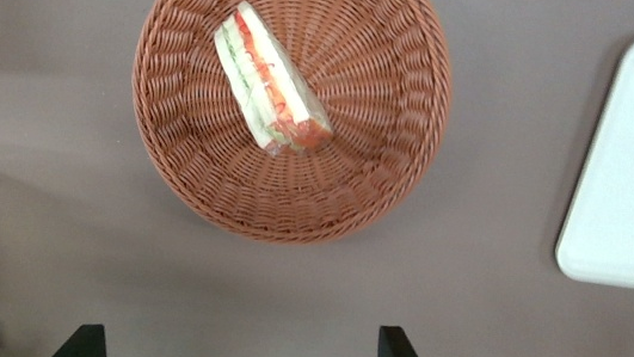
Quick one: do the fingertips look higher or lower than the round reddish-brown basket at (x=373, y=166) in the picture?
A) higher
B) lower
B
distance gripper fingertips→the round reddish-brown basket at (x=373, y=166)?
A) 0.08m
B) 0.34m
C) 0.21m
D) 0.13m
B
